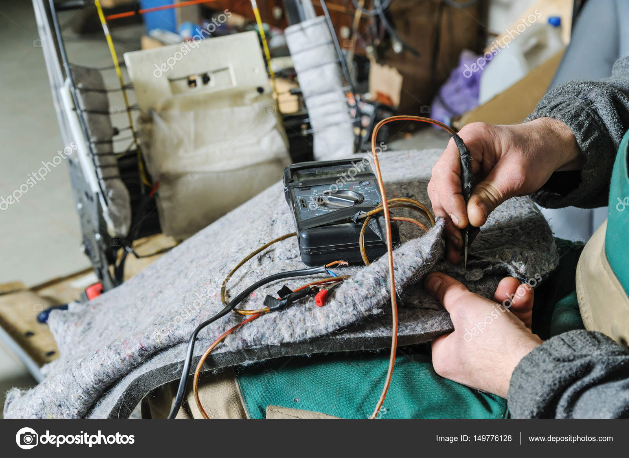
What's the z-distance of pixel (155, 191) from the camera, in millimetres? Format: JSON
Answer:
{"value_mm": 999}
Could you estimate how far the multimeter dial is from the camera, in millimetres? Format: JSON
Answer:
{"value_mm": 630}
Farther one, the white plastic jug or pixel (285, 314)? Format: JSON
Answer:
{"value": "white plastic jug"}
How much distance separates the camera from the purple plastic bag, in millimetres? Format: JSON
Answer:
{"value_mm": 1566}
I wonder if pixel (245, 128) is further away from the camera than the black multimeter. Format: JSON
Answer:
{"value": true}
